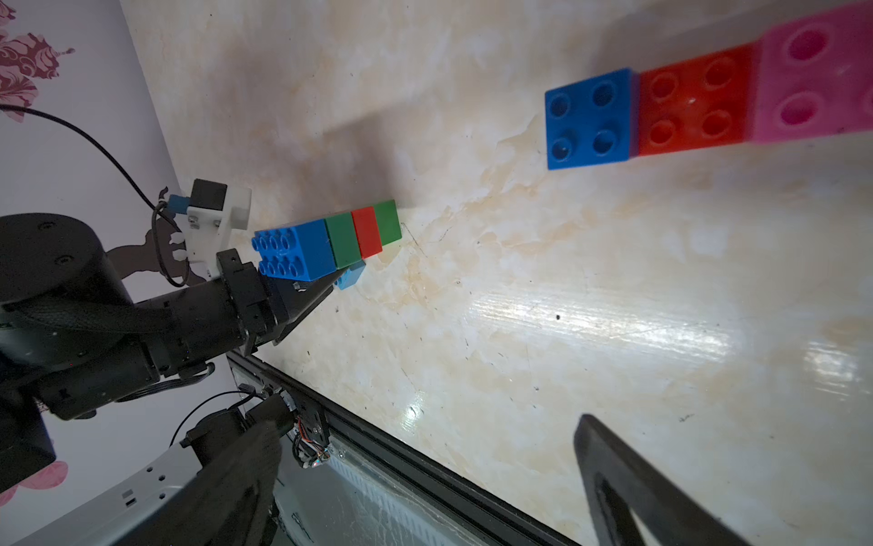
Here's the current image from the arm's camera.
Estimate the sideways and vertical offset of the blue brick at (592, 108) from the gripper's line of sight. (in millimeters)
right 66; up 85
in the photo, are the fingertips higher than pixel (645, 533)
yes
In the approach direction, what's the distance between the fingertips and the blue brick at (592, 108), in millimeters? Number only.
74
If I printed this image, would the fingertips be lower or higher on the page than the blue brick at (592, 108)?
lower
